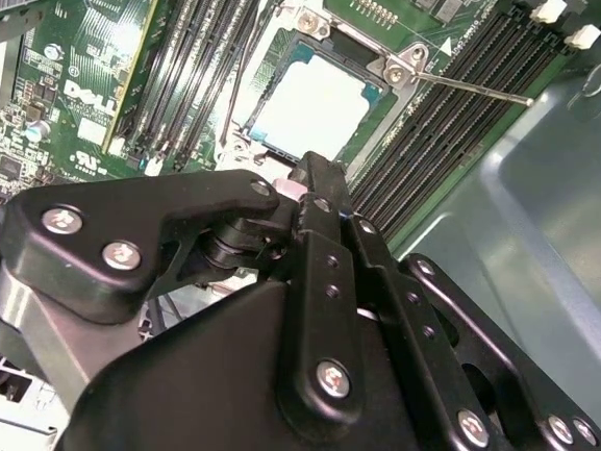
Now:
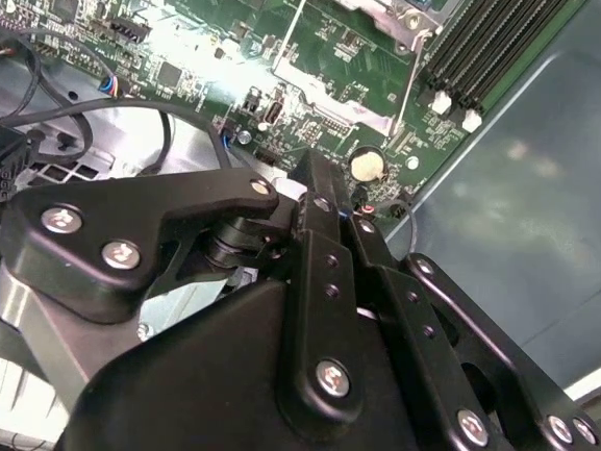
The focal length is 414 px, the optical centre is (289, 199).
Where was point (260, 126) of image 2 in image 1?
hidden
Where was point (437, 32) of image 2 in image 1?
hidden
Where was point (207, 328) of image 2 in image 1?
on the gripper
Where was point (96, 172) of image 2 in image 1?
hidden
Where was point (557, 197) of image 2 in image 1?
hidden
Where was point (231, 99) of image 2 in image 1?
hidden
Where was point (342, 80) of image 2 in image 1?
hidden
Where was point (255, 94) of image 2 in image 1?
hidden
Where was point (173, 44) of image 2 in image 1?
hidden
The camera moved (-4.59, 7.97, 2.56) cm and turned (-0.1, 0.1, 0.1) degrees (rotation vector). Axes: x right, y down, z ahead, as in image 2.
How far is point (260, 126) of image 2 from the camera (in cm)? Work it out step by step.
Match in image 1: hidden, so can't triangulate
Depth by eye ≈ 22.8 cm
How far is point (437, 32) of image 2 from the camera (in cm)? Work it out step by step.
Match in image 1: hidden, so can't triangulate
Depth by eye ≈ 20.5 cm
